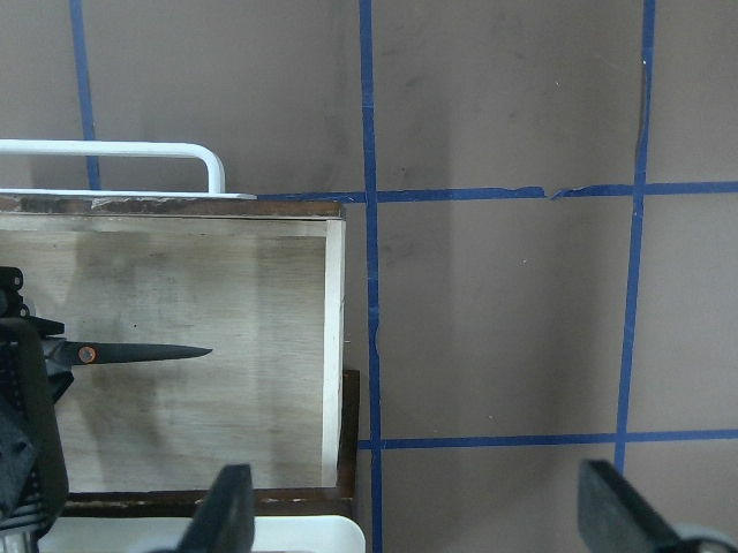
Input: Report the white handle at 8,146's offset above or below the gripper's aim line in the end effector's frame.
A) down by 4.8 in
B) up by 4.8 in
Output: B
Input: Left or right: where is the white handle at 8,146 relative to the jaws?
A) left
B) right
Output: A
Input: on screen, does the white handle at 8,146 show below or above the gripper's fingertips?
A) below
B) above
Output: B
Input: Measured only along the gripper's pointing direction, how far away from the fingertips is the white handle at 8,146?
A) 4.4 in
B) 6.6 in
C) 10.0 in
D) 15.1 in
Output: B
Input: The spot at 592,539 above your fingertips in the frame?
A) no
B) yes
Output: A
